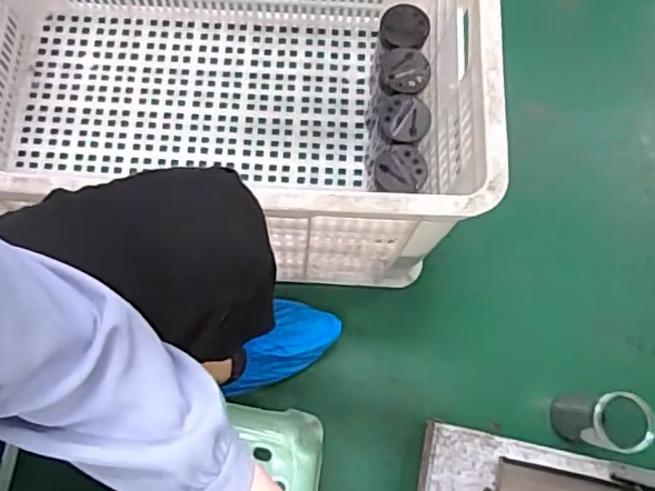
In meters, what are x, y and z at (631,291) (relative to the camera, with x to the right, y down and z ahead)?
(0.408, 0.060, 0.900)

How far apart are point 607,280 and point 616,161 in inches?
6.59

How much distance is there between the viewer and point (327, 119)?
921 mm

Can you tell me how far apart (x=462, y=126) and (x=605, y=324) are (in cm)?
42.2

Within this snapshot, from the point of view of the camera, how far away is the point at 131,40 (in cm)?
91.6

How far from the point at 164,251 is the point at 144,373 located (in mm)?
80

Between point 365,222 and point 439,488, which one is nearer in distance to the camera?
point 365,222

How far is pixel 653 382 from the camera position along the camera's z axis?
0.870 meters

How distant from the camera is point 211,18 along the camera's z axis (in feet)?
3.037

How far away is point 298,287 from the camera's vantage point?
870 millimetres

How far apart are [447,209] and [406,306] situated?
0.346m

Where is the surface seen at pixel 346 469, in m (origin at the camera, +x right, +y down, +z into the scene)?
(0.022, 0.275, 0.811)

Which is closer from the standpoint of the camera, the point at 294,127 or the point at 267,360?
the point at 267,360

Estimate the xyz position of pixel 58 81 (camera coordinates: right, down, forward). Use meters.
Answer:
(-0.385, -0.235, 0.889)

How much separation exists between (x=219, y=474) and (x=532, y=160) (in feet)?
2.267

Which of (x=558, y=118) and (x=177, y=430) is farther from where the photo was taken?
(x=558, y=118)

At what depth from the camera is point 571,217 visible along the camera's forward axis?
0.928 meters

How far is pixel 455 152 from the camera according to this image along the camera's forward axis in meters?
0.667

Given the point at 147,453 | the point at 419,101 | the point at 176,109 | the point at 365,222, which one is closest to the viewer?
the point at 147,453

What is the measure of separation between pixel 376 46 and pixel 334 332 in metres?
0.434

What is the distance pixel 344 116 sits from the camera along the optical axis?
0.922 m

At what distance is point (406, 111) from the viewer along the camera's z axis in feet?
2.552

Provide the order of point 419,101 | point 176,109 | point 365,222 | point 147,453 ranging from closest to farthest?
point 147,453
point 365,222
point 419,101
point 176,109
